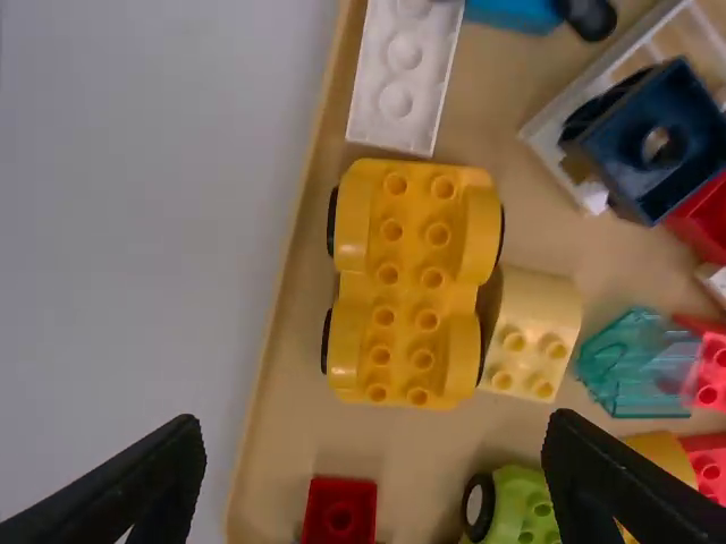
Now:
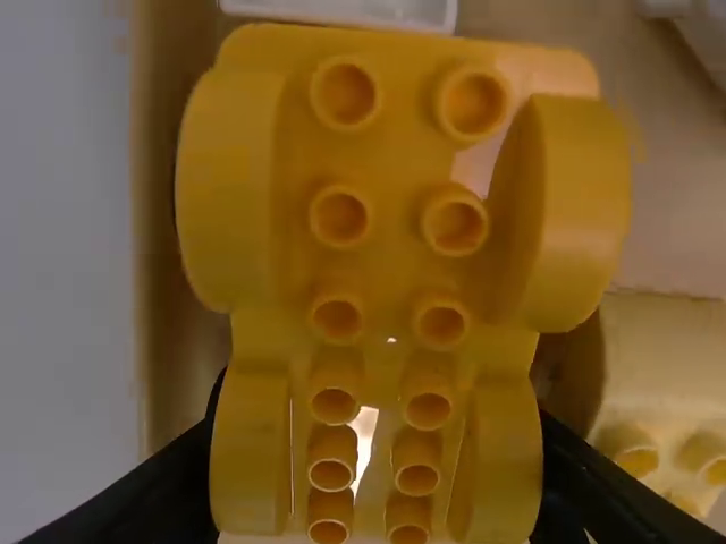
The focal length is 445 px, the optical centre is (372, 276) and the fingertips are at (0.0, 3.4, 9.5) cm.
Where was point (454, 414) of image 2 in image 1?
[439, 323]
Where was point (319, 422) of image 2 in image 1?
[378, 327]
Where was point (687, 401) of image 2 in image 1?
[536, 317]
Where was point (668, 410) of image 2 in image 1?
[528, 321]
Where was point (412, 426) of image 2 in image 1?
[420, 329]
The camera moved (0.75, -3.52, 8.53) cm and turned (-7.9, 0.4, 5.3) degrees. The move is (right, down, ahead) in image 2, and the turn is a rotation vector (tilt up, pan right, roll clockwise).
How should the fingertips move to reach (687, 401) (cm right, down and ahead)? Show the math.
In image 1: (536, 317)
Lens distortion: small
With the camera's turn undone = (536, 317) rotated by (7.9, -0.4, -5.3) degrees = (533, 240)
Shift in y = 240 − 401 = -161 px
Pixels from centre = 240 − 276 = -36 px
Depth = (focal length × move down − pixels from centre × move ahead) ÷ shift = (445 × (-3.52) − (-36) × 8.53) ÷ (-161) = (-1566.4 − (-307.08)) ÷ (-161) = -1259.32 ÷ (-161) = 7.8 cm
Right of the camera = (x − centre x) × depth ÷ focal length = (687 − 372) × 7.8 ÷ 445 = 5.5 cm
Down from the camera = (y − centre y) × depth ÷ focal length = (401 − 276) × 7.8 ÷ 445 = 2.2 cm
Offset = (right, down, depth) − fingertips = (5.5, 2.2, 7.8) − (0.0, 3.4, 9.5) = (5.5, -1.2, -1.7) cm
Between the fingers? no
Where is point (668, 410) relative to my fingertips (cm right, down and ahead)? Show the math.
In image 1: (528, 321)
Lens distortion: small
With the camera's turn undone = (528, 321) rotated by (7.9, -0.4, -5.3) degrees = (525, 245)
Shift in y = 245 − 410 = -165 px
Pixels from centre = 245 − 276 = -31 px
Depth = (focal length × move down − pixels from centre × move ahead) ÷ shift = (445 × (-3.52) − (-31) × 8.53) ÷ (-165) = (-1566.4 − (-264.43)) ÷ (-165) = -1301.97 ÷ (-165) = 7.9 cm
Right of the camera = (x − centre x) × depth ÷ focal length = (668 − 372) × 7.9 ÷ 445 = 5.3 cm
Down from the camera = (y − centre y) × depth ÷ focal length = (410 − 276) × 7.9 ÷ 445 = 2.4 cm
Offset = (right, down, depth) − fingertips = (5.3, 2.4, 7.9) − (0.0, 3.4, 9.5) = (5.3, -1.0, -1.6) cm
Between the fingers? no
